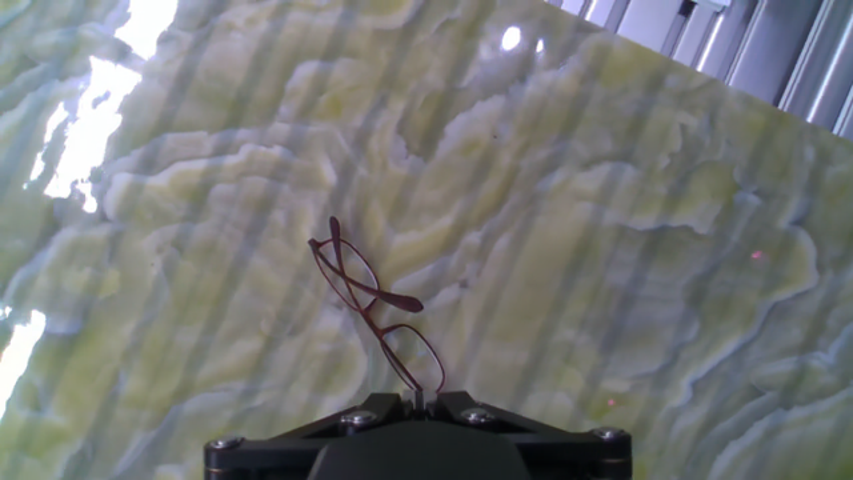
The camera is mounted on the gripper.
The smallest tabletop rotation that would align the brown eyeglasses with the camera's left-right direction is 53°.
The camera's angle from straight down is 1°.
